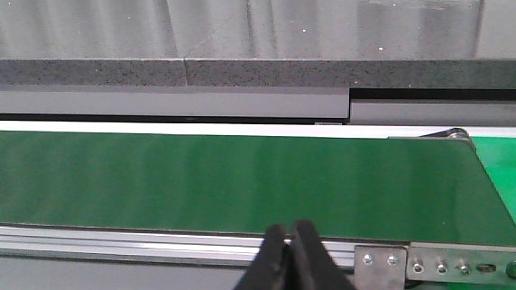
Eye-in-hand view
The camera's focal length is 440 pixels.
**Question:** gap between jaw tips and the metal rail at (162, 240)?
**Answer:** 217 mm

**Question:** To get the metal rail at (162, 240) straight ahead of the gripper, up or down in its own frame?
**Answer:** down

